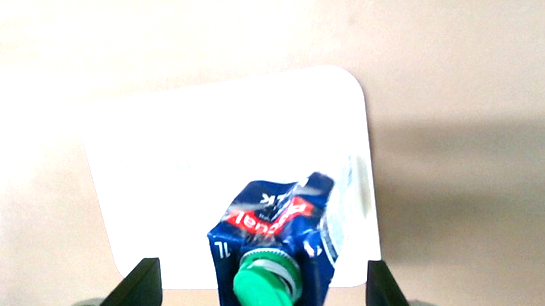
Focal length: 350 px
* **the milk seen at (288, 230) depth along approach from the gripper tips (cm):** 2.1
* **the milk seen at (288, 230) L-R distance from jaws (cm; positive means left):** -1.0
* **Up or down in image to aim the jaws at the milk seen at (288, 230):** up
